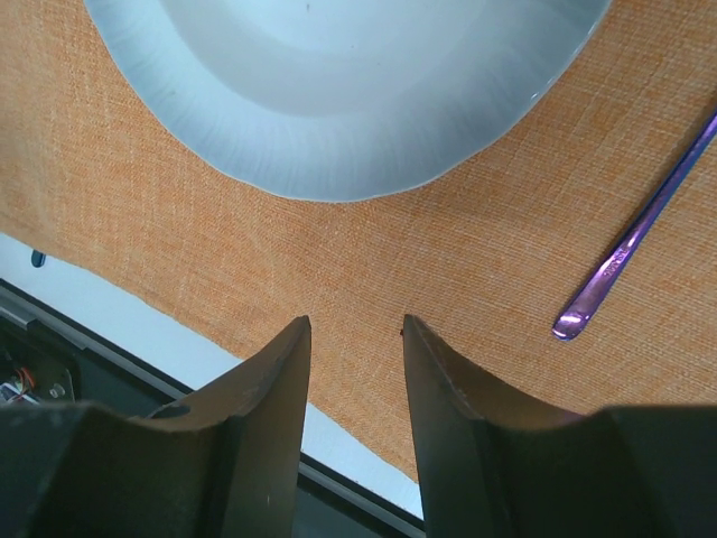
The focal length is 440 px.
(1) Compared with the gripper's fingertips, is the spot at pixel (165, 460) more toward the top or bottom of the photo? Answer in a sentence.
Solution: The spot at pixel (165, 460) is nearer the bottom of the photo than the gripper's fingertips.
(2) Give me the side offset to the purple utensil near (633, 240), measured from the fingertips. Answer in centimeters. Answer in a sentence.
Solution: I'd say 10.7 cm to the right.
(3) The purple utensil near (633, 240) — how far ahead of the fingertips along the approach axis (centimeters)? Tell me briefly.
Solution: Something like 3.5 cm.
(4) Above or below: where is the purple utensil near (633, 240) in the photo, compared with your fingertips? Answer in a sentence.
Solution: The purple utensil near (633, 240) appears above the fingertips in the photo.
